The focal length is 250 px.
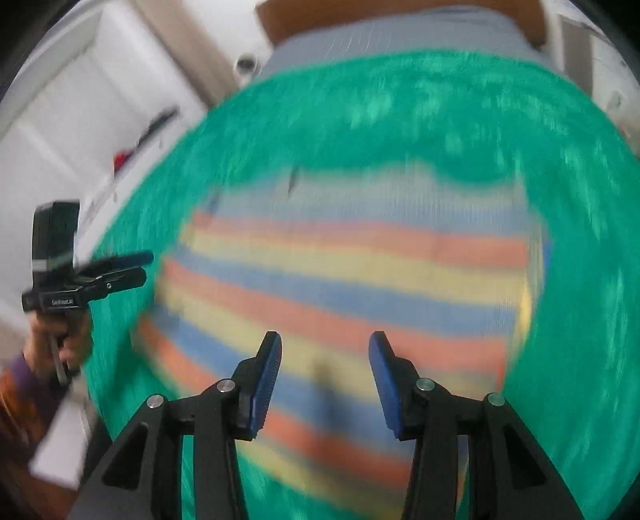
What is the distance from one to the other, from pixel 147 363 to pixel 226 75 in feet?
8.465

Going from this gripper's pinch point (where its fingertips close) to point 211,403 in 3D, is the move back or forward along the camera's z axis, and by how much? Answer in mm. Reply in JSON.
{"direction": "back", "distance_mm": 61}

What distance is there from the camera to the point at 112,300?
380mm

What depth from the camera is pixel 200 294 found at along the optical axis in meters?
0.257

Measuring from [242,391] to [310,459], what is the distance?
0.103 m

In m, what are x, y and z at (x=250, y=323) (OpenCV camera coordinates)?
(-0.065, 0.043, 0.210)

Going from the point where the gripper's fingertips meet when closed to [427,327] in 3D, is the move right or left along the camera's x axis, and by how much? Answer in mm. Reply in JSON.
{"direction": "right", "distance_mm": 69}

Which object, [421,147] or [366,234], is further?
[421,147]

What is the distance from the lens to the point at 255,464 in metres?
0.143

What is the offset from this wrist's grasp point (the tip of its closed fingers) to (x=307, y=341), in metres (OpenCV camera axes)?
(-0.014, 0.013, 0.054)

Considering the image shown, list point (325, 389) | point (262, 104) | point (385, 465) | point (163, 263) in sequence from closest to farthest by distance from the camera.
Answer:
point (385, 465), point (325, 389), point (163, 263), point (262, 104)

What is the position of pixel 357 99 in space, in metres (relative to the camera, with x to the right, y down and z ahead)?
(0.067, -0.347, 0.393)

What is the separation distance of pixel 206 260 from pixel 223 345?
125 millimetres

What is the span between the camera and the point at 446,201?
195mm

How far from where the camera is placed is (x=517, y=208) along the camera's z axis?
16.4 centimetres

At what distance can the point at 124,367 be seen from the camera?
0.847 ft

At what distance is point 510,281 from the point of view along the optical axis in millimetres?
142

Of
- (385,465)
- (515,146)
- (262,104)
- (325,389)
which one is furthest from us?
(262,104)

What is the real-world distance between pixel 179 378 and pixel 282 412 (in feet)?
0.425

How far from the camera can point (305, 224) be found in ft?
0.812

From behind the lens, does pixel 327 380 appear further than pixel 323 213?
No

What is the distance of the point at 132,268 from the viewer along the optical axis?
236 mm

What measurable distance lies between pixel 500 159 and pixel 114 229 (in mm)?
1068

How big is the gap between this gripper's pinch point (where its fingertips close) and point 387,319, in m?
0.059

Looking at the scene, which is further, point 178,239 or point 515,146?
point 178,239

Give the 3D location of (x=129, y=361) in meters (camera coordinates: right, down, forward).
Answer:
(-0.279, 0.123, 0.259)

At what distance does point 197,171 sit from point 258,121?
19.5 centimetres
